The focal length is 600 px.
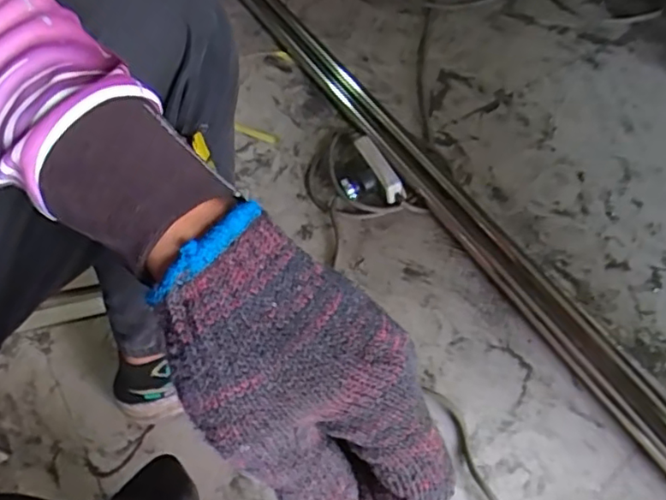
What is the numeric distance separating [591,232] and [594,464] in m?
0.313

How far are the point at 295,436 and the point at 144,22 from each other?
0.239 m

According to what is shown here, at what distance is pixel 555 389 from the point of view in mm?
697

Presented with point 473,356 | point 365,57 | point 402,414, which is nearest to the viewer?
point 402,414

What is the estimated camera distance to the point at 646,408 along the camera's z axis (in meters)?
0.671

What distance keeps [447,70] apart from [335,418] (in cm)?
89.5

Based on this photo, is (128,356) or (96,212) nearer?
(96,212)

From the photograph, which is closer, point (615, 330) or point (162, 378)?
point (162, 378)

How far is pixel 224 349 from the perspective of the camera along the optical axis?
0.210 meters

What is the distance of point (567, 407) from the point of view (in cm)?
68.5

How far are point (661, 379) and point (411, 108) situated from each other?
514 mm

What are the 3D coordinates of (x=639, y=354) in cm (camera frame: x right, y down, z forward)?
(36.8, 12.5, 72.0)

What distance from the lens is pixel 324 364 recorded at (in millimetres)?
211

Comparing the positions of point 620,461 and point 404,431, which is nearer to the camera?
point 404,431

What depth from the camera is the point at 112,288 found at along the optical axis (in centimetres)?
50.9

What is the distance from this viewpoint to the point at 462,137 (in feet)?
3.032

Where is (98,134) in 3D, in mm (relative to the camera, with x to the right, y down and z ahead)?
(-88, -43, 226)

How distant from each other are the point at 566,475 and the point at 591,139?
1.607 feet

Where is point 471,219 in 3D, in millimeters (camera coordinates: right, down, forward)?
(192, -42, 833)

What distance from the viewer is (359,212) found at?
0.842 metres

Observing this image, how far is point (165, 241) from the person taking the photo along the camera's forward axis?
21.8 cm

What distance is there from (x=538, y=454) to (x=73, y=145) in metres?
0.605

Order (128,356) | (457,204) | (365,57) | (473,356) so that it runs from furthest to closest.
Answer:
(365,57)
(457,204)
(473,356)
(128,356)
